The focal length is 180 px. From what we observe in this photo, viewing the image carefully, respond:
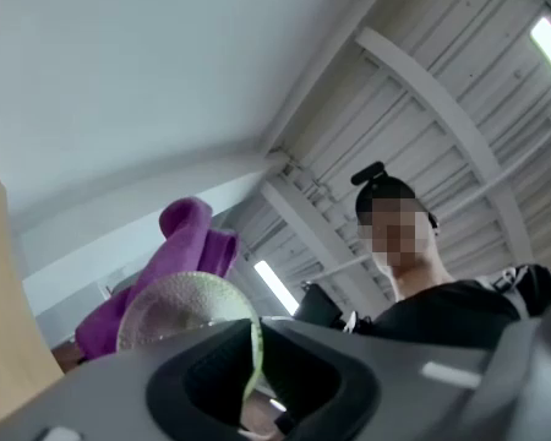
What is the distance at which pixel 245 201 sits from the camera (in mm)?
2381

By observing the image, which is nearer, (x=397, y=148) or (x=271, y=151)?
(x=397, y=148)

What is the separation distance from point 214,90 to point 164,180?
1.891 feet

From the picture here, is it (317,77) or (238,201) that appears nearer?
(317,77)

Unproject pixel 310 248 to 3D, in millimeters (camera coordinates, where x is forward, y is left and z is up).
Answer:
(1786, -341, -265)

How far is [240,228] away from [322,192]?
1.383 metres

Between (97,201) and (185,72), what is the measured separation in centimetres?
75.0

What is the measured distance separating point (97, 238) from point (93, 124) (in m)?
0.511

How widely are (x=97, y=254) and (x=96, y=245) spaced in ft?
0.302

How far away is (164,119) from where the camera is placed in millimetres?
688

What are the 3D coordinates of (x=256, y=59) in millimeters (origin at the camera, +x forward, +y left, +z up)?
(750, 64, 800)

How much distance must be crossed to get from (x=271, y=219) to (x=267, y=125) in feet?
3.836

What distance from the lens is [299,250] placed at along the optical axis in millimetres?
2230

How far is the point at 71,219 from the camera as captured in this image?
0.557 m

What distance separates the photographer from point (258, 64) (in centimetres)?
79.0

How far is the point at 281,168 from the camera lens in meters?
1.811

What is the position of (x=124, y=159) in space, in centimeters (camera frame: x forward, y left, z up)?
(67.5, 70.3, 30.2)

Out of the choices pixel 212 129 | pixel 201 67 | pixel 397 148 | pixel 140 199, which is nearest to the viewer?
pixel 201 67

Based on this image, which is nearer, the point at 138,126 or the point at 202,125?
the point at 138,126

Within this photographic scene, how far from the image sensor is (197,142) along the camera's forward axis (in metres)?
0.991

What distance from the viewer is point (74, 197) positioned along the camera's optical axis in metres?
0.559

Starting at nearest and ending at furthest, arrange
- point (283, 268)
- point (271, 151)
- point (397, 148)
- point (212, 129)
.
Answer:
point (212, 129), point (397, 148), point (271, 151), point (283, 268)

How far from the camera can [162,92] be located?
0.571 m
